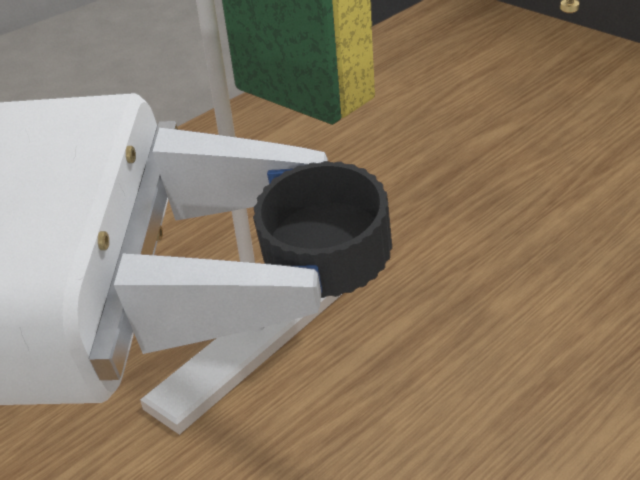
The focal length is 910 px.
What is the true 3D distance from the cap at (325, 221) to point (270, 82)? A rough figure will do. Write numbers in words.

Seventeen centimetres.

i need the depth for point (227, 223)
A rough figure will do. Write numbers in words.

Sixty-four centimetres.

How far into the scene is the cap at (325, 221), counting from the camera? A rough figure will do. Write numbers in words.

Twenty-six centimetres.

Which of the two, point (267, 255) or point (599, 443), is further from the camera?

Point (599, 443).

